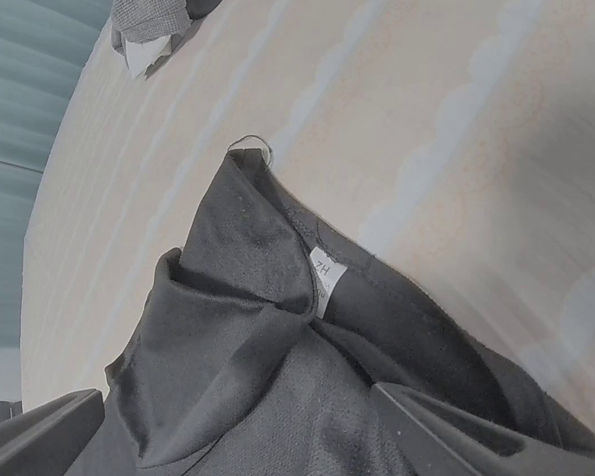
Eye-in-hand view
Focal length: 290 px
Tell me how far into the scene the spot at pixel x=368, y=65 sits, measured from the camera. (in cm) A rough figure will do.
14 cm
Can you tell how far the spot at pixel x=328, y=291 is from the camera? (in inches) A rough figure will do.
5 in
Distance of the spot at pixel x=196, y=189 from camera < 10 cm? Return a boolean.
false
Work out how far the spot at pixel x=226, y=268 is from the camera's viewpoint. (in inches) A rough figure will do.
6 in
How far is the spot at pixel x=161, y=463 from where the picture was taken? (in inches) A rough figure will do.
6 in
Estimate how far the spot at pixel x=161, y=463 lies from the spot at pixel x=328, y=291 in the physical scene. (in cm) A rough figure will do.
16 cm
